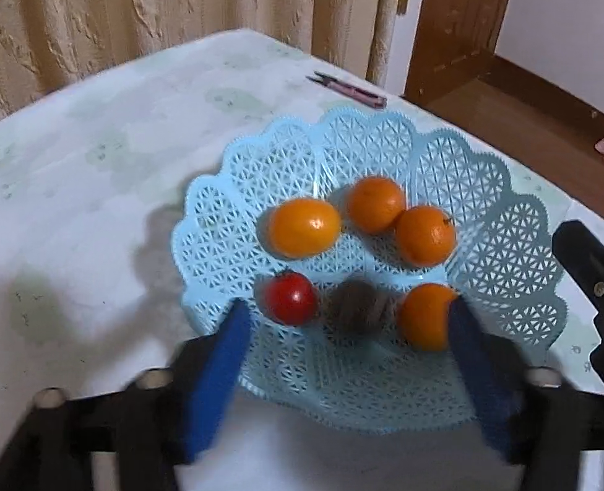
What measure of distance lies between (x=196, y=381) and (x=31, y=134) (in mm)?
398

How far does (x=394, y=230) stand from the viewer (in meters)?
0.235

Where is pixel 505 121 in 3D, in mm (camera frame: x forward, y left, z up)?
(1772, -1099, 663)

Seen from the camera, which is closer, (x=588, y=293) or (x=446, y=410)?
(x=588, y=293)

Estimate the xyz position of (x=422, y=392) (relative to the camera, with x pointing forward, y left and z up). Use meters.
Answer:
(0.160, -0.053, -0.069)

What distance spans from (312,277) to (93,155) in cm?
23.8

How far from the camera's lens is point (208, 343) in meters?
0.095

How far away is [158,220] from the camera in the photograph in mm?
266

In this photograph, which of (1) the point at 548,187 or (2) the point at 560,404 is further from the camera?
(1) the point at 548,187

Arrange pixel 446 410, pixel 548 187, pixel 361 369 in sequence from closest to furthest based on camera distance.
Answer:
1. pixel 446 410
2. pixel 361 369
3. pixel 548 187

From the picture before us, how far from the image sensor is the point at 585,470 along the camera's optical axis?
0.147 m

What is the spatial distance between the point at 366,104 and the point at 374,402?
30.1cm

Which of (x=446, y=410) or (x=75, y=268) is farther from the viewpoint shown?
(x=75, y=268)

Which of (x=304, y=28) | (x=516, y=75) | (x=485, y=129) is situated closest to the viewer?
(x=304, y=28)

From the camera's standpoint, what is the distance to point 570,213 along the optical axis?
273mm

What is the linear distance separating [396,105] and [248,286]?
0.263m

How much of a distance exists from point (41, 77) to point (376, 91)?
22.88 inches

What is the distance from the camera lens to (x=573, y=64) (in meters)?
1.607

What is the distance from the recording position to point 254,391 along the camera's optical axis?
0.447 feet

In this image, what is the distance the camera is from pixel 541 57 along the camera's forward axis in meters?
1.743

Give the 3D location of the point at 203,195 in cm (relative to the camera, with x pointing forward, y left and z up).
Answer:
(21.2, 5.7, 2.8)

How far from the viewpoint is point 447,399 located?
0.150 meters

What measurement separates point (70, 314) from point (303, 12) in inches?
30.75
